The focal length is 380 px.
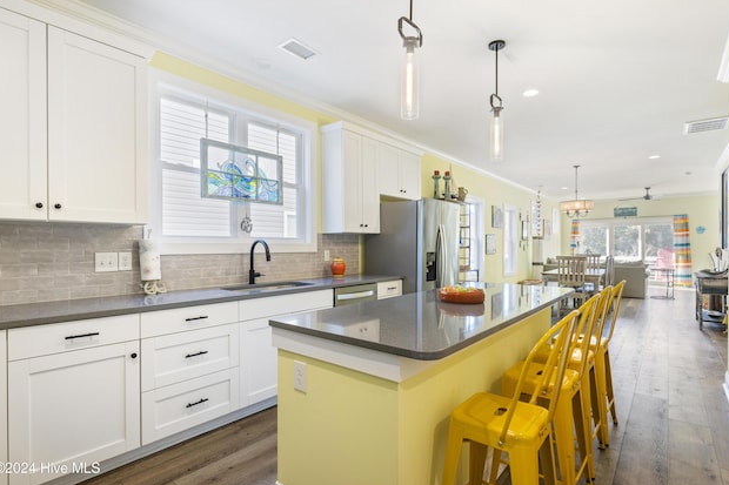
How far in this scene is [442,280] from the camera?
4.30 m

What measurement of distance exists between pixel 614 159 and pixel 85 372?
7204 millimetres

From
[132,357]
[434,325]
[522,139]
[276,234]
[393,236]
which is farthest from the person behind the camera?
[522,139]

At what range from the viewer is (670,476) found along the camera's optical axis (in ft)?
6.58

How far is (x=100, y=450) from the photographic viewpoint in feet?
6.52

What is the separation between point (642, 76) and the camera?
3.15 meters

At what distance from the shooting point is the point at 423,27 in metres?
2.46

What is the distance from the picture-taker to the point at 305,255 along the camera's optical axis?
3.75 metres

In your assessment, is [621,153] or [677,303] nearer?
[621,153]

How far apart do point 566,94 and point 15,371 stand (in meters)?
4.36

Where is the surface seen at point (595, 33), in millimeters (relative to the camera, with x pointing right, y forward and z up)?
(1547, 2497, 1401)

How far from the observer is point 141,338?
2107 mm

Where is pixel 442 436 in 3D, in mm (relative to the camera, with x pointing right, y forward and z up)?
(322, 1551, -797)

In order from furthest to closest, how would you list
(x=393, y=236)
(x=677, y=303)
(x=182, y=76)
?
(x=677, y=303) > (x=393, y=236) > (x=182, y=76)

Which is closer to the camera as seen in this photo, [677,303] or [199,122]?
[199,122]

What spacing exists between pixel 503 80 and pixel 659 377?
308 cm

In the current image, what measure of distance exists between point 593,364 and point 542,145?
12.7 feet

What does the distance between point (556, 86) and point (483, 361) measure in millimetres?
2669

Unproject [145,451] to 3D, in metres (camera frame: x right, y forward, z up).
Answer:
(-1.26, 2.20, -1.21)

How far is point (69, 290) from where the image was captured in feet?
7.46

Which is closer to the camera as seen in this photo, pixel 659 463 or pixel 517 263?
pixel 659 463

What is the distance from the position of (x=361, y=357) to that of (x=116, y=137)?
6.50ft

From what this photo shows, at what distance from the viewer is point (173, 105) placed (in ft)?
9.39
